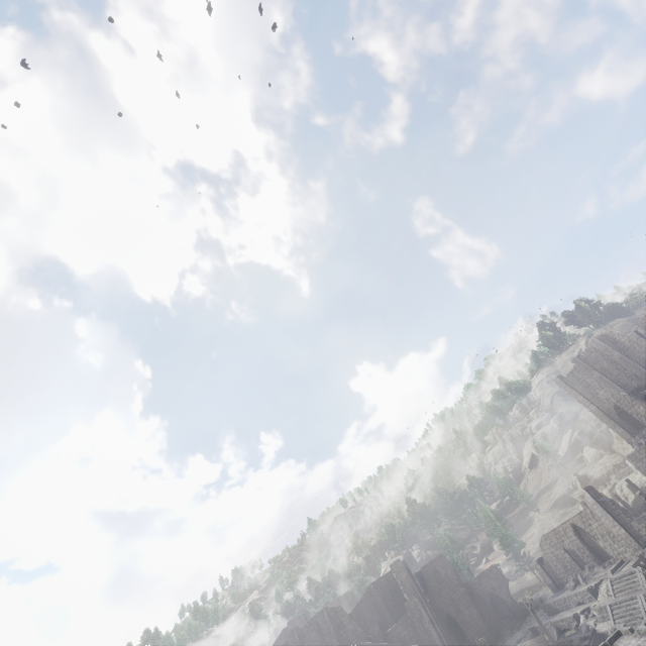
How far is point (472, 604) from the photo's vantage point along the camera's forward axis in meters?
45.2

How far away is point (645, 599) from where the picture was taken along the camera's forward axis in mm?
26188

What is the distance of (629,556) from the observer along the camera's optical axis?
31.9 meters

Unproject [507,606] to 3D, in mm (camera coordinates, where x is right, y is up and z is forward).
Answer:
(25468, -39144, 44656)

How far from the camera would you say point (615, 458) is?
63.8 meters

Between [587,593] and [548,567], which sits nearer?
[587,593]

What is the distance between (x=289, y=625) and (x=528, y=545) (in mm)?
51812

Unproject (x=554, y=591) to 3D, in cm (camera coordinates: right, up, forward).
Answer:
(2849, -3308, 3972)

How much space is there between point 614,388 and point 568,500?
38967 millimetres

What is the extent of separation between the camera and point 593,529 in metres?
34.6

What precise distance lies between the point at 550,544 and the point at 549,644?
9.70 metres

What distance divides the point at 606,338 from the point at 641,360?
185 inches

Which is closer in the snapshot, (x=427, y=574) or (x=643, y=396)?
(x=643, y=396)

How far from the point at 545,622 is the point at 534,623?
294cm

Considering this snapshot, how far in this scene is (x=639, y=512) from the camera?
43.8 meters

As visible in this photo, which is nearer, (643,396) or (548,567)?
(643,396)

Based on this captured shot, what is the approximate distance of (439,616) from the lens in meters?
45.7

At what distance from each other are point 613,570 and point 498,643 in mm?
20222

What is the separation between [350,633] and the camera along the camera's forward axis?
1480 inches

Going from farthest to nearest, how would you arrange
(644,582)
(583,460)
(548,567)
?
(583,460) → (548,567) → (644,582)

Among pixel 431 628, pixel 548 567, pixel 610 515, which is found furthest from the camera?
pixel 548 567

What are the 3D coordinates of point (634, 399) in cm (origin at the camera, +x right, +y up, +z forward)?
(3615, -885, 3750)

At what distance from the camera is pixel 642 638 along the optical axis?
15297mm
